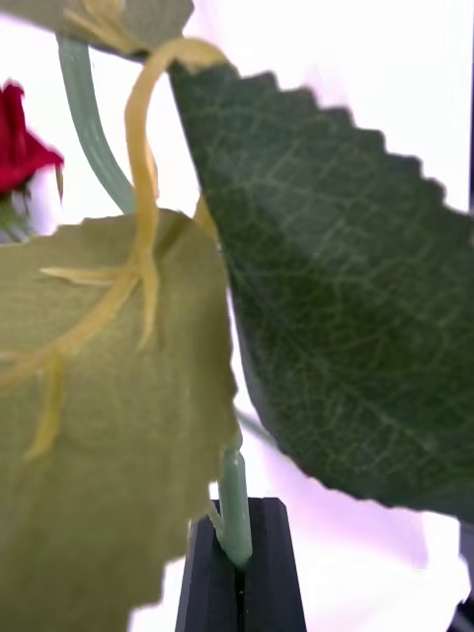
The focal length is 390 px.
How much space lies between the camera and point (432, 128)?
298 mm

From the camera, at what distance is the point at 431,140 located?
299 millimetres

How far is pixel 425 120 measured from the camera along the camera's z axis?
295 millimetres

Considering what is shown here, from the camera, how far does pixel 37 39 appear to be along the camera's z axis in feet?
0.69

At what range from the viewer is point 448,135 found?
305 mm

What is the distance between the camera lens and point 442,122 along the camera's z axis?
0.30 metres

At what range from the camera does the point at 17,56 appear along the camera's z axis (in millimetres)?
209
